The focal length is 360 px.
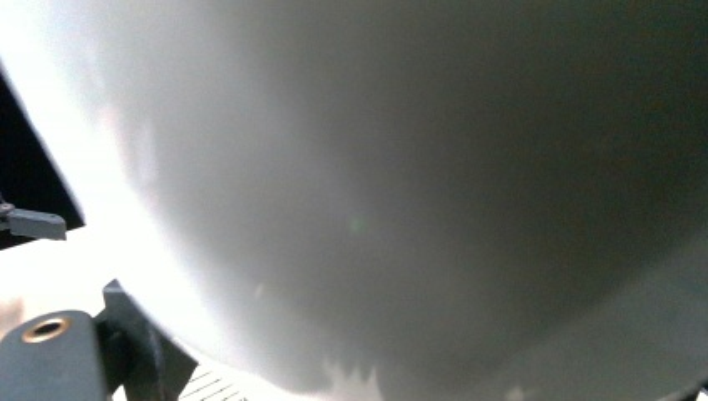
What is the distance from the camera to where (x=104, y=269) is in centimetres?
38.4

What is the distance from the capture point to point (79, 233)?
42.6cm

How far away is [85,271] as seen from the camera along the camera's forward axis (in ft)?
1.25

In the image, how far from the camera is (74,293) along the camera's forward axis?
0.36 m
